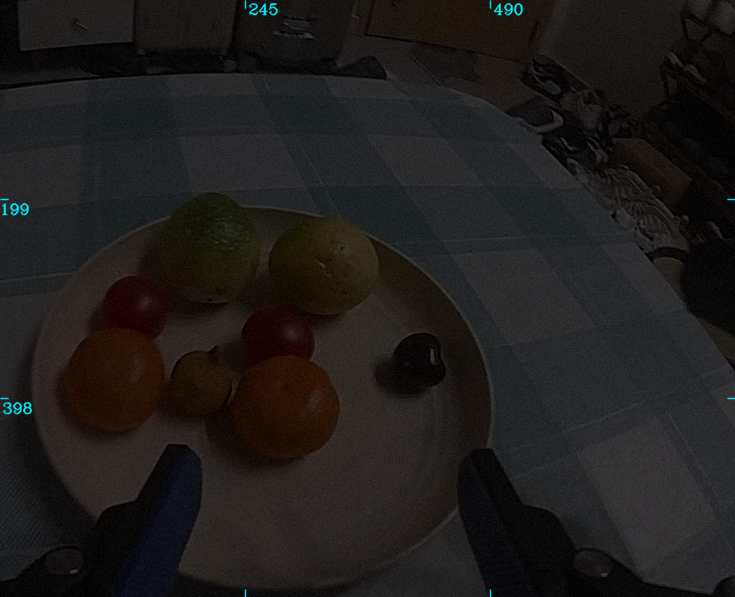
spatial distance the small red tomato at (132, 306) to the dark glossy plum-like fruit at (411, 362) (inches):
5.0
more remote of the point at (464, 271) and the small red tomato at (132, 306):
point at (464, 271)
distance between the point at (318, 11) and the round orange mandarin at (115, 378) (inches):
60.2
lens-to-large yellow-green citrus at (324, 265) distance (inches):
9.5
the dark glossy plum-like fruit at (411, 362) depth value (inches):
9.6
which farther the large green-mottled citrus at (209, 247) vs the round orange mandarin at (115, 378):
large green-mottled citrus
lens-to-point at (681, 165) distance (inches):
57.9
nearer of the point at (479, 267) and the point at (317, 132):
point at (479, 267)
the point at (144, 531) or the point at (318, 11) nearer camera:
point at (144, 531)
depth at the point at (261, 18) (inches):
55.2
